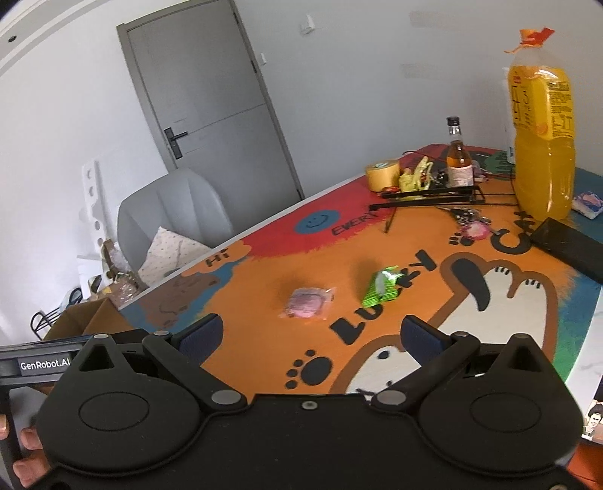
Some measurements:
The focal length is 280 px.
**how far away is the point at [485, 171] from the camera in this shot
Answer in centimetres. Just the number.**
53.1

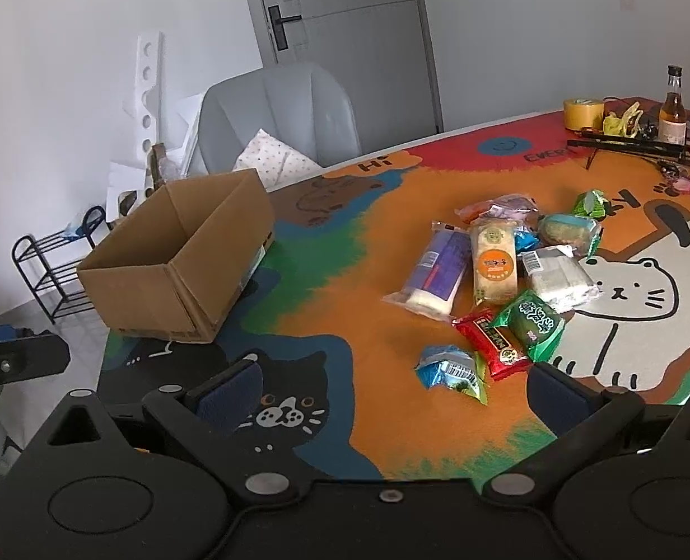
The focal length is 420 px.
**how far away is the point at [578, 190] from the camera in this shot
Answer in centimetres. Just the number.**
47.5

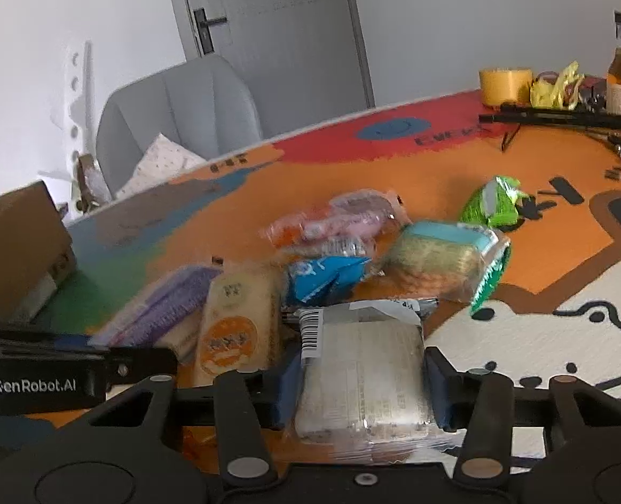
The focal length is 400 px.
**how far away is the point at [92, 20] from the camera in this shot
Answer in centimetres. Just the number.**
144.5

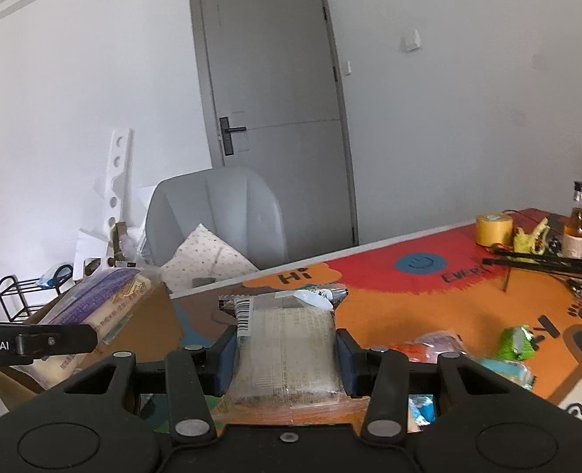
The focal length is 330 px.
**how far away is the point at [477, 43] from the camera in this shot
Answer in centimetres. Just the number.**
82.7

